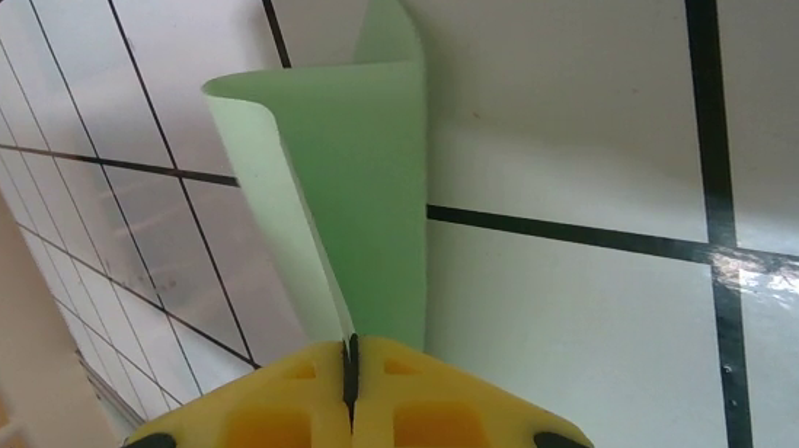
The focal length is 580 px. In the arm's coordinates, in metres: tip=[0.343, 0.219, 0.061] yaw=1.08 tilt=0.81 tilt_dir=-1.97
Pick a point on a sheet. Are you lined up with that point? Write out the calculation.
Sheet: pixel (368, 184)
Where the gripper would land if lowered straight down: (516, 238)
Offset right in the picture ≈ -0.021 m
Offset up in the picture ≈ 0.015 m
Picture right, in the arm's axes = (cos(yaw), sin(yaw)) = (cos(1.08), sin(1.08)) = (0.471, 0.882)
Picture up, in the arm's axes = (-sin(yaw), cos(yaw)) = (-0.882, 0.471)
Move = offset right * picture right + offset up * picture up = -0.021 * (0.471, 0.882) + 0.015 * (-0.882, 0.471) = (-0.023, -0.011) m
Target = tip + move = (0.343, 0.219) + (-0.023, -0.011) = (0.320, 0.208) m
Length of the move = sqrt((-0.023)^2 + (-0.011)^2) = 0.025 m
Lined up (within 0.02 m)? 0.025 >= 0.02, so no
